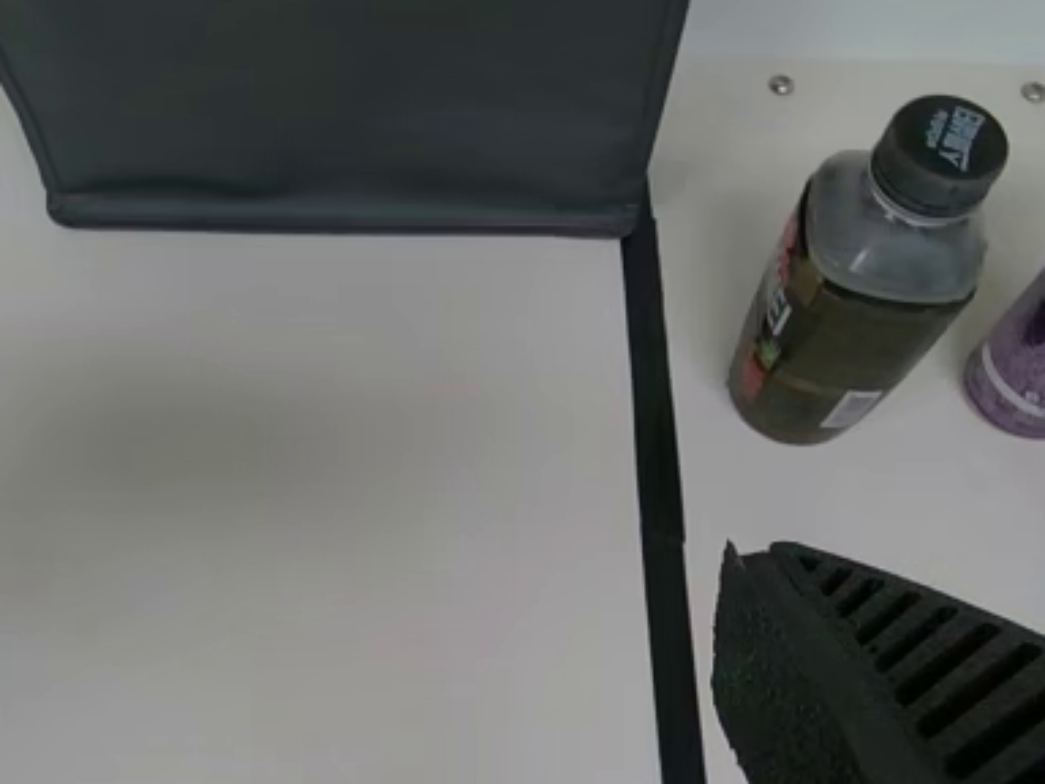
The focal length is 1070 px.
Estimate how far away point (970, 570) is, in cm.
46.9
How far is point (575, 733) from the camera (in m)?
0.437
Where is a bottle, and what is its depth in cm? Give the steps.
Pixel: (874, 265)
Edge pixels: (786, 233), (960, 309)
Apparent size = sqrt((960 - 786)^2 + (309 - 233)^2) = 190 px
Real size ≈ 6.9 cm
Distance = focal length * real size / apparent size = 1070 * 6.9 / 190 = 38.9 cm
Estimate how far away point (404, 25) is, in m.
0.428
